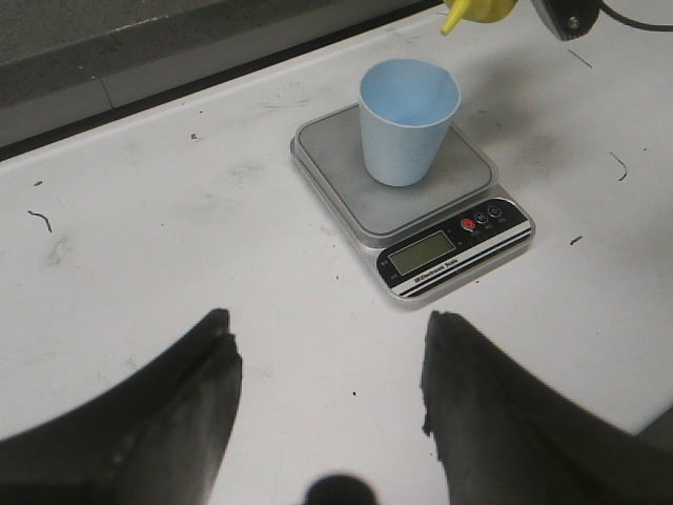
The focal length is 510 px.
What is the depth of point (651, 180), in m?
0.498
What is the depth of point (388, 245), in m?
0.422
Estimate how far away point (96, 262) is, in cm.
43.3
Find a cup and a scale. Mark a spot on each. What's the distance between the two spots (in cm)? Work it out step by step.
Cup: at (410, 97), depth ≈ 42.0 cm
Scale: at (431, 236), depth ≈ 42.8 cm
Difference in the image plane ≈ 11.5 cm
Depth difference = 42.8 - 42.0 = 0.8 cm
Total distance = √(difference in the image plane² + depth difference²) = √(11.5² + 0.8²) = 11.5 cm
